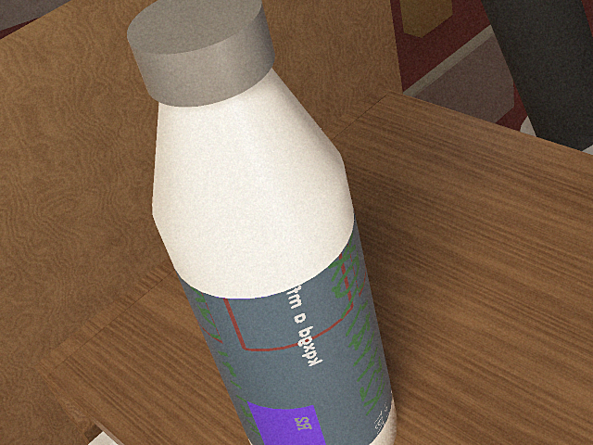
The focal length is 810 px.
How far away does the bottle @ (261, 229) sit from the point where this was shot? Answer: approx. 18.5 cm
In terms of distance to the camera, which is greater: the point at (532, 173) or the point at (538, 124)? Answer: the point at (538, 124)
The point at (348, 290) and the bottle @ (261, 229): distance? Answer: approx. 3.7 cm
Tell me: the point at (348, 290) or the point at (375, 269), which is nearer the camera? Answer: the point at (348, 290)
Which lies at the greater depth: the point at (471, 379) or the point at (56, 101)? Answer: the point at (56, 101)
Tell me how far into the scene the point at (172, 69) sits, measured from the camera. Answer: approx. 16.7 cm
